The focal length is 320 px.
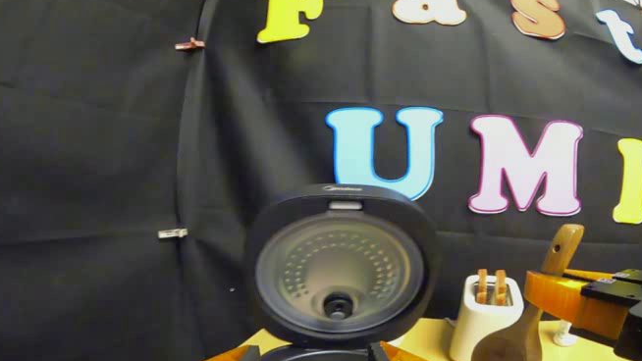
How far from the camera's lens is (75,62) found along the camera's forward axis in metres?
0.570

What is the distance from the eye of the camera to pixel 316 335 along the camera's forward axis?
388 mm

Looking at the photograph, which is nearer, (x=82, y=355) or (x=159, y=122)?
(x=82, y=355)

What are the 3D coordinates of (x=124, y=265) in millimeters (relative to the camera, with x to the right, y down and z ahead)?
(-563, 265, 736)

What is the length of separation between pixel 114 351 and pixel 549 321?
1.253 meters

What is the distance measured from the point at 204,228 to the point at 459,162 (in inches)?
33.23

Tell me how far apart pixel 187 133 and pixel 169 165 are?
0.139 m

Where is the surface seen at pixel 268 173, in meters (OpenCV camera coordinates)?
(-0.161, -0.027, 0.955)

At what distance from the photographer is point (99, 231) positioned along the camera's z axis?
673 millimetres

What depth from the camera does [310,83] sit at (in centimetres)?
93.0

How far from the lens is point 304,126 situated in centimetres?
93.1

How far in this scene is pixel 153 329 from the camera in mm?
789

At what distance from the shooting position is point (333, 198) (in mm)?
316

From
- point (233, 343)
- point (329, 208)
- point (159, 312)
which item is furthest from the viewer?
point (233, 343)

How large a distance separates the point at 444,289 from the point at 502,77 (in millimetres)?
738

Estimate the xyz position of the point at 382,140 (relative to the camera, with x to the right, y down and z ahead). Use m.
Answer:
(0.174, -0.129, 0.872)

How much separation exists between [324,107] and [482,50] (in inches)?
21.19

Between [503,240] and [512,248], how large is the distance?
44 millimetres

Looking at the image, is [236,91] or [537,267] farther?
[236,91]

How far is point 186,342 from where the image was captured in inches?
35.75

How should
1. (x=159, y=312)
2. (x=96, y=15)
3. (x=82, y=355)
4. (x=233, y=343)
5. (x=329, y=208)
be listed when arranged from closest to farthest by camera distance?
(x=329, y=208), (x=82, y=355), (x=96, y=15), (x=159, y=312), (x=233, y=343)

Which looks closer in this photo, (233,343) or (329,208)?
(329,208)

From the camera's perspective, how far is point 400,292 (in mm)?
368
